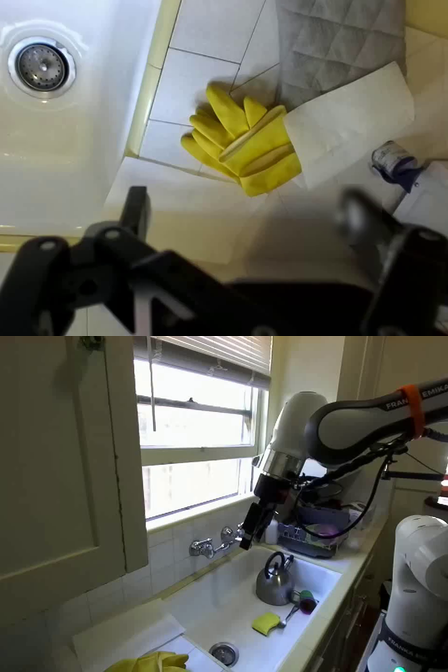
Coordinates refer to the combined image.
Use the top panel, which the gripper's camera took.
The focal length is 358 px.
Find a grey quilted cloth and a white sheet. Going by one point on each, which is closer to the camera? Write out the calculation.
Grey quilted cloth: at (339, 38), depth ≈ 47.5 cm
White sheet: at (349, 121), depth ≈ 53.0 cm
Comparison: 47.5 < 53.0
Closer: grey quilted cloth
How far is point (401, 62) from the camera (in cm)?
51.4
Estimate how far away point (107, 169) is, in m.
0.620
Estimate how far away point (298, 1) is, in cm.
45.2
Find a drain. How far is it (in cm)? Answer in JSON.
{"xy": [42, 67], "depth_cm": 63.3}
